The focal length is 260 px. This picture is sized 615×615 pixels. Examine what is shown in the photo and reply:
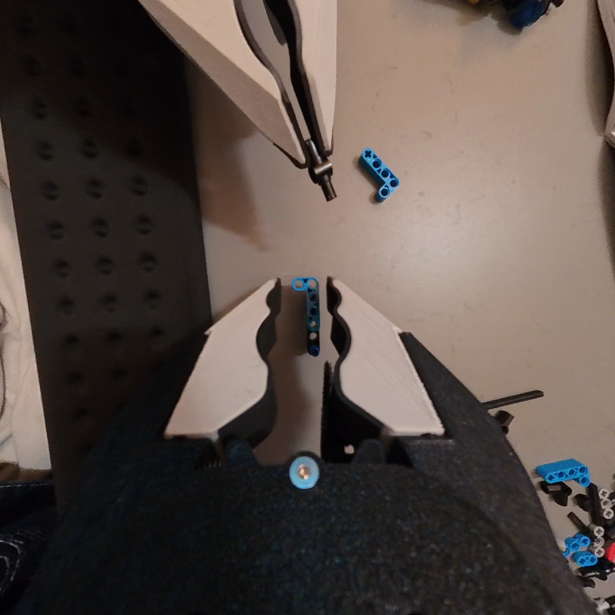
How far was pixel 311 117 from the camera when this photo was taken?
0.306 feet

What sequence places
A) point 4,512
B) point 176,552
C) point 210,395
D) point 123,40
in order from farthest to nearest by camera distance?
point 4,512
point 123,40
point 210,395
point 176,552

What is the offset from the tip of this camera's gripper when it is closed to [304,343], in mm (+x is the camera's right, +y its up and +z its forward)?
(-1, -40, 22)

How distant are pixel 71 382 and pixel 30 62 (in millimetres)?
174

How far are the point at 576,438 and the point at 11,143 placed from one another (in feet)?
1.323

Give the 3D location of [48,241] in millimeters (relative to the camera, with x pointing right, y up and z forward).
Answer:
(-144, 37, 143)

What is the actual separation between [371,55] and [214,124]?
0.110 metres

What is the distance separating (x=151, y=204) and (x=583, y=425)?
324mm

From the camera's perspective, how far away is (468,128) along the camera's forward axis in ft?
0.562

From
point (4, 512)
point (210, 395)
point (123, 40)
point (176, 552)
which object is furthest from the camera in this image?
point (4, 512)

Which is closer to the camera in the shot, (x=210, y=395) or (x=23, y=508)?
(x=210, y=395)

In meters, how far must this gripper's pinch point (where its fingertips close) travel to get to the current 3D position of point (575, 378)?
0.206

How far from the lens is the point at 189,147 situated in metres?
0.157

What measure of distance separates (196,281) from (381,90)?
170 millimetres

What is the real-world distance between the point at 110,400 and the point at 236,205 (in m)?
0.139

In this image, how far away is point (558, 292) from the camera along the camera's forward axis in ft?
0.593

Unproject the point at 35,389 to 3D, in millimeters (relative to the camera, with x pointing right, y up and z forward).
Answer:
(-200, -60, 190)

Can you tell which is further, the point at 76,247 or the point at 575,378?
the point at 575,378

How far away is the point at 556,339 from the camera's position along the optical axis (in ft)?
0.599

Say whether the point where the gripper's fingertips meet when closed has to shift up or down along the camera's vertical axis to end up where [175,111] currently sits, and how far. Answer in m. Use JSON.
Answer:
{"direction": "up", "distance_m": 0.099}

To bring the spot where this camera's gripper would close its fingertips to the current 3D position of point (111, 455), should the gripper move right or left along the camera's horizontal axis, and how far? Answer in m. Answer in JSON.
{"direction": "left", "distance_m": 0.043}

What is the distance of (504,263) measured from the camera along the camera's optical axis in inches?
7.00

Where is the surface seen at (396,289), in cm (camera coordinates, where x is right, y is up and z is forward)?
(6.0, 1.3, 17.6)

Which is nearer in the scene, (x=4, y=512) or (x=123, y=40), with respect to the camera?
(x=123, y=40)

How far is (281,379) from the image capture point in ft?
0.574

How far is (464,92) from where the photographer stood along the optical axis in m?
0.170

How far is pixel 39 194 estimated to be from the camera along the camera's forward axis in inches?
5.57
